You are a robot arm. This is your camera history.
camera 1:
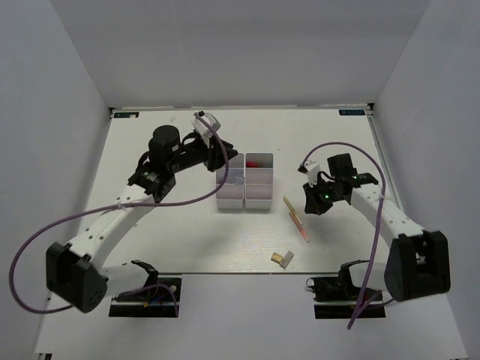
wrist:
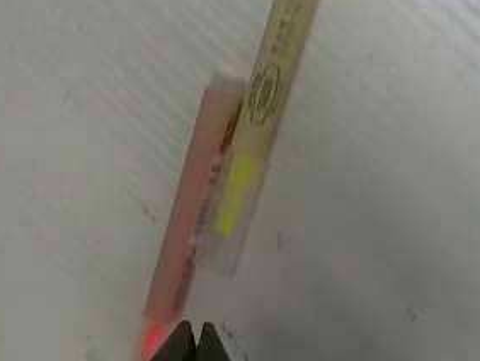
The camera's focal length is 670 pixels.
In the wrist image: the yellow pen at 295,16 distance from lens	19.1 cm
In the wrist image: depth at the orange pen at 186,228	20.7 cm
